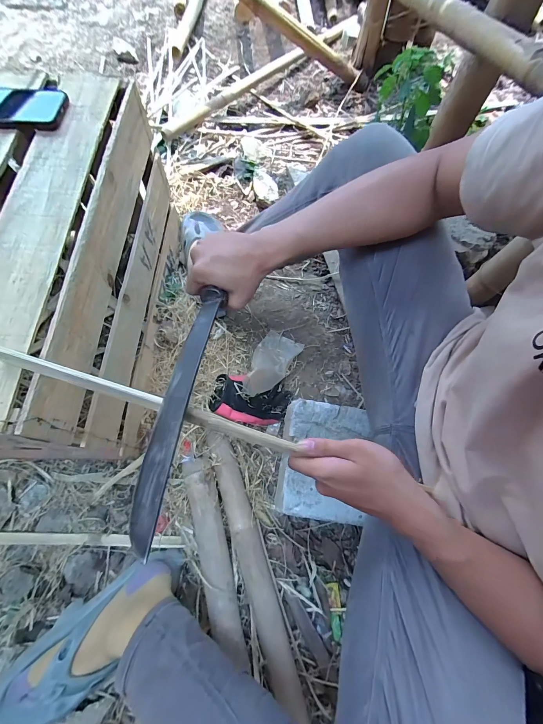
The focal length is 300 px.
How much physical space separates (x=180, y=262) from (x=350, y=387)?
513mm

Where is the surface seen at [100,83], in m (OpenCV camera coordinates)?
(-0.278, -0.452, 0.490)

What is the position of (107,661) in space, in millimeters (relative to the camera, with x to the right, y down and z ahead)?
(-241, 441, 445)

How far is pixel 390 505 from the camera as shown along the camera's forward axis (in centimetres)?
29.0

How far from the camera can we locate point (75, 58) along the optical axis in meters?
1.15

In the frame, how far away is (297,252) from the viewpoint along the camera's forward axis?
0.38 m

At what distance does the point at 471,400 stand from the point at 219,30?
1637mm

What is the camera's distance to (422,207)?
357mm

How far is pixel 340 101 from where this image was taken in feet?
3.29

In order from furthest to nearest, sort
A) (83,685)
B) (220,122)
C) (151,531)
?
(220,122) > (83,685) > (151,531)

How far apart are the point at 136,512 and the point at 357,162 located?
522mm

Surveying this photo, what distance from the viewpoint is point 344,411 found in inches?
21.76

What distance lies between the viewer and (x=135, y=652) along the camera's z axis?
400 millimetres

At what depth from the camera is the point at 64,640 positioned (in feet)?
1.48

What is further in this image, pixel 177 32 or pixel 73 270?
pixel 177 32

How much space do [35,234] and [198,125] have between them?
829 mm

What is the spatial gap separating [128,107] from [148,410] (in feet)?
1.75

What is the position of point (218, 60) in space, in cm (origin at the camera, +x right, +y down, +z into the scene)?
(-19.4, -110.4, 110.7)

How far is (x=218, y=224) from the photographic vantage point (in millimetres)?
824

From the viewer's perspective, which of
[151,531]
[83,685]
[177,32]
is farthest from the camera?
[177,32]

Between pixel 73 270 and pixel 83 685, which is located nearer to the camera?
pixel 73 270

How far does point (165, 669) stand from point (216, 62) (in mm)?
1640

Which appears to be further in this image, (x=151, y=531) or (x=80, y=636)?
(x=80, y=636)
